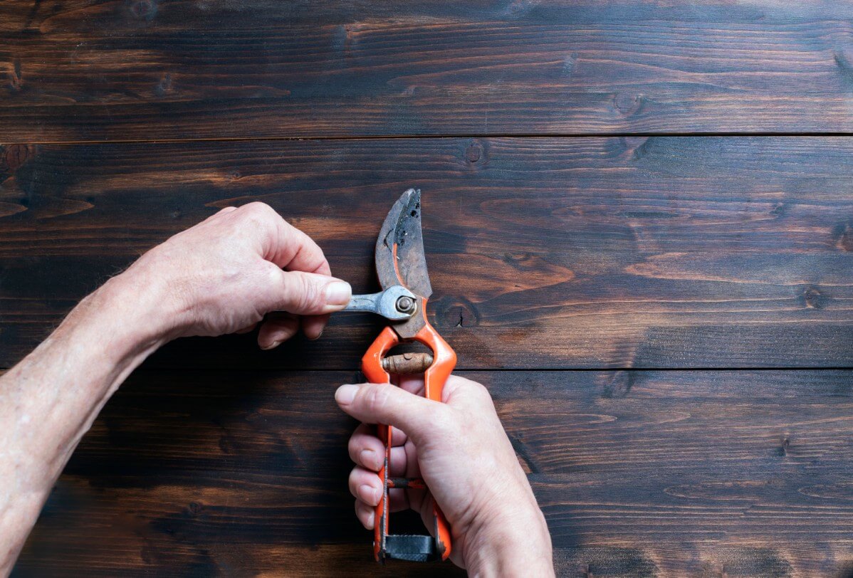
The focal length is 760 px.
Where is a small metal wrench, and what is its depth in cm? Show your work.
Position in the image: (386, 302)
Endpoints: (347, 303), (416, 302)
Apparent size = √((416 − 347)² + (303 − 302)²) = 69 px
Actual size ≈ 3.9 cm
Depth = focal length × actual size / apparent size = 760 × 3.9 / 69 = 43.0 cm
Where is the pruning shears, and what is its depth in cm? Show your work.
Position in the image: (380, 367)
Endpoints: (401, 196), (411, 559)
Apparent size = √((411 − 401)² + (559 − 196)²) = 363 px
Actual size ≈ 20.7 cm
Depth = focal length × actual size / apparent size = 760 × 20.7 / 363 = 43.3 cm
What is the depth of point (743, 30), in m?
0.49
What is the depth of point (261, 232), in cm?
42.9
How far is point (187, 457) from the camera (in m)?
0.48
